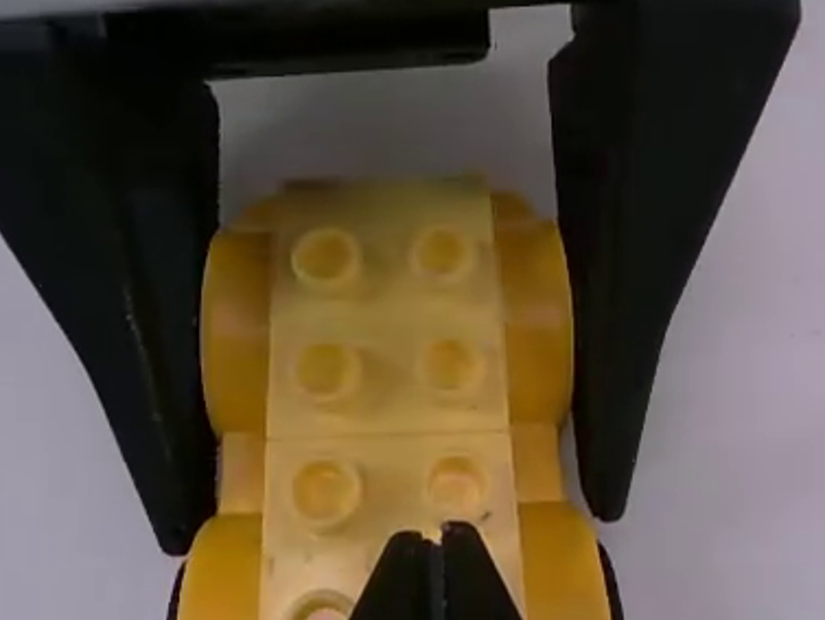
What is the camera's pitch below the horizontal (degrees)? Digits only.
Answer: 67
